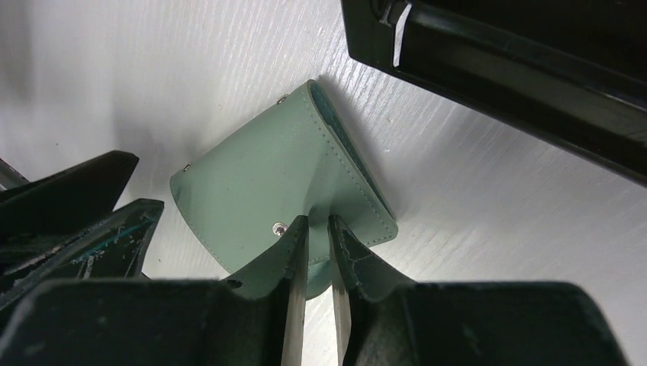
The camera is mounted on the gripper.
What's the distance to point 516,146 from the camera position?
Its depth is about 0.117 metres.
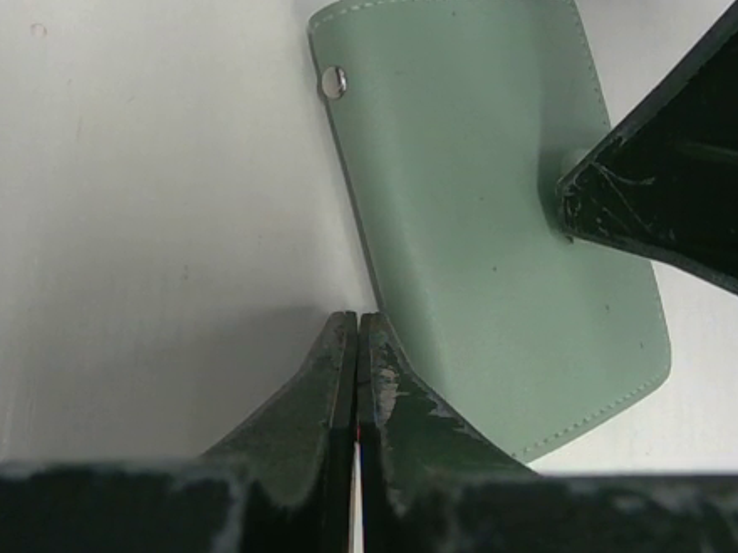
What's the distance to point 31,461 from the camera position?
Its depth is about 0.124 metres.
